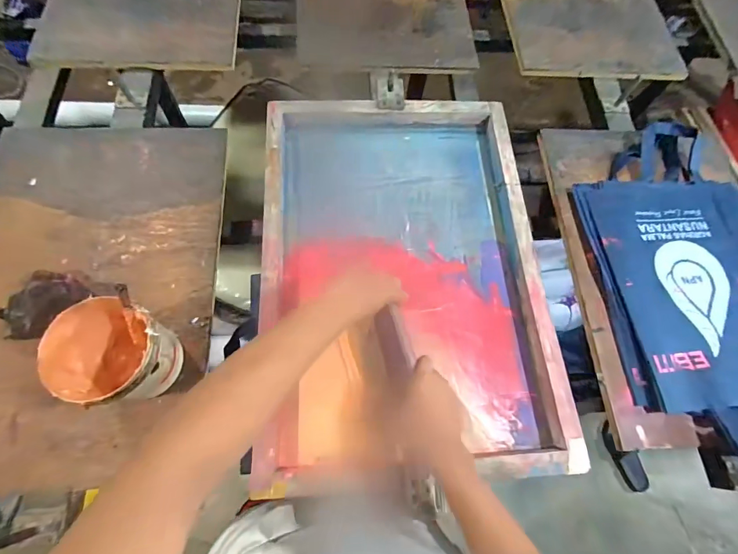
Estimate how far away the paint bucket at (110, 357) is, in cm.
49.8
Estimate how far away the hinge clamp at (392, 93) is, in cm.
73.7
